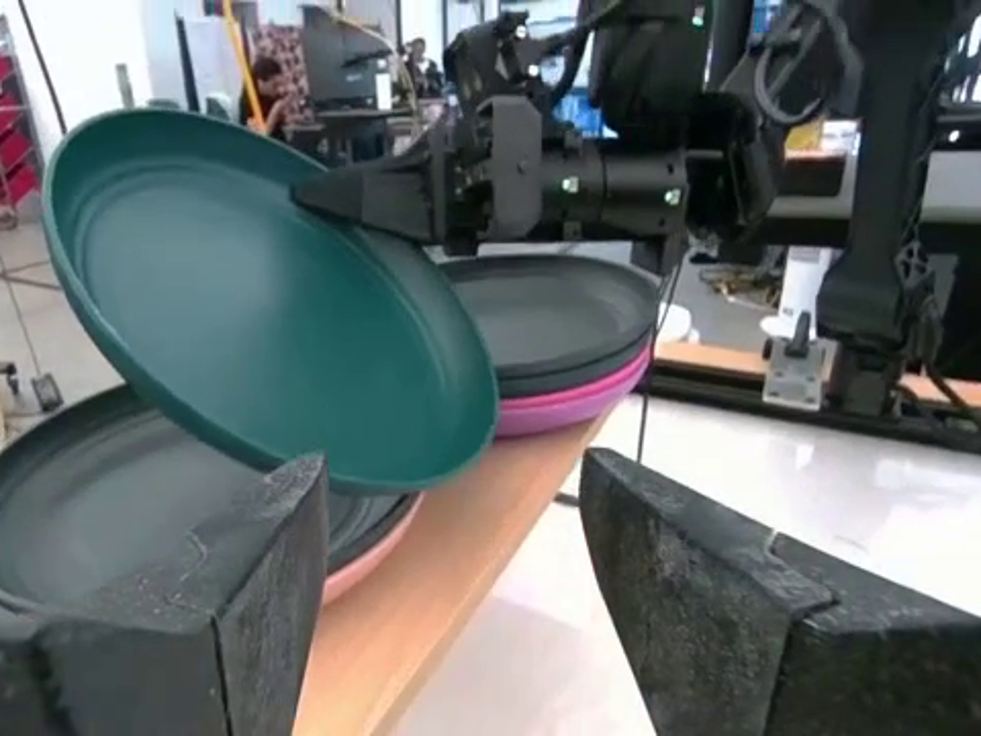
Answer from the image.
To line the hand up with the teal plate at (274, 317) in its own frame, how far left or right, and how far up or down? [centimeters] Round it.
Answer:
7 left and 2 down
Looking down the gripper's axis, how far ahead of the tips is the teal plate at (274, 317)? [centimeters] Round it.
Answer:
19
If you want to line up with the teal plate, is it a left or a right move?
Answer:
left
